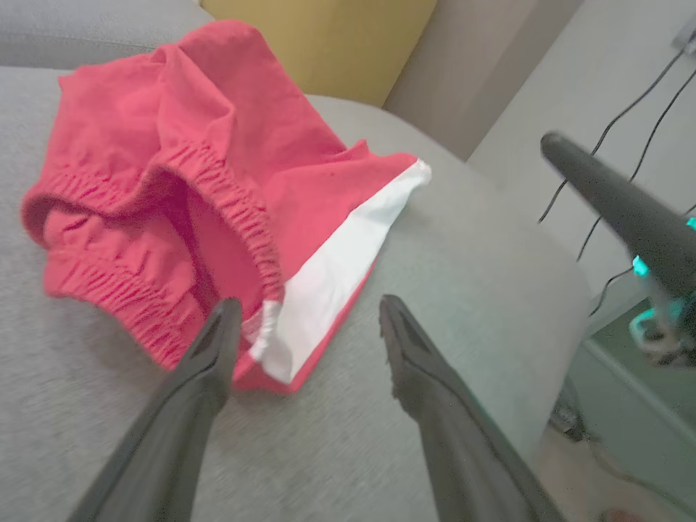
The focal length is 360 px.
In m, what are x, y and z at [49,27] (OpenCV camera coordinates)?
(-0.374, -0.297, 0.402)

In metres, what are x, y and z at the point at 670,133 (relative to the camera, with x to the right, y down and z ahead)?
(0.708, -0.281, 0.834)

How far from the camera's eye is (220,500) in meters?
0.124

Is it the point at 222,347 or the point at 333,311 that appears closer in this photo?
the point at 222,347

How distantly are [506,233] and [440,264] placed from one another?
0.180 metres

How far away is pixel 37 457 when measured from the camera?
10.1 centimetres

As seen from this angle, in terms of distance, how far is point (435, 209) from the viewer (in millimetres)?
394

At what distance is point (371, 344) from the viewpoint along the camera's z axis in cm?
21.5

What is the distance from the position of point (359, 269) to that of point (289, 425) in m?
0.114

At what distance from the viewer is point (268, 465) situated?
14.1 cm

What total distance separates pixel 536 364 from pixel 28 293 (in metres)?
0.346

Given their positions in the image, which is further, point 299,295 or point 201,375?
point 299,295

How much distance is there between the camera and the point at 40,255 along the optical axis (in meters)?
0.145

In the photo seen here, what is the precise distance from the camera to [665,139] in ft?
2.764

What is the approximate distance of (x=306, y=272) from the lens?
21.1cm

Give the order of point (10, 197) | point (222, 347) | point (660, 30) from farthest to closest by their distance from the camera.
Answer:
1. point (660, 30)
2. point (10, 197)
3. point (222, 347)

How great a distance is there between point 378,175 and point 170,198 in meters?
0.196

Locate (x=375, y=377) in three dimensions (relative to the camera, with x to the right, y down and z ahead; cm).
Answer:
(1.6, 6.6, 20.2)

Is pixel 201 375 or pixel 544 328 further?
pixel 544 328

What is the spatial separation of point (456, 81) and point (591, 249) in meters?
0.553

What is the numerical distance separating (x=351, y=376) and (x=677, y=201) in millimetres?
998

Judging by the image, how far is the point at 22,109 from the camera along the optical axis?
208mm

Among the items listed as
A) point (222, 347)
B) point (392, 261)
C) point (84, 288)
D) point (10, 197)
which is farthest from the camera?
point (392, 261)
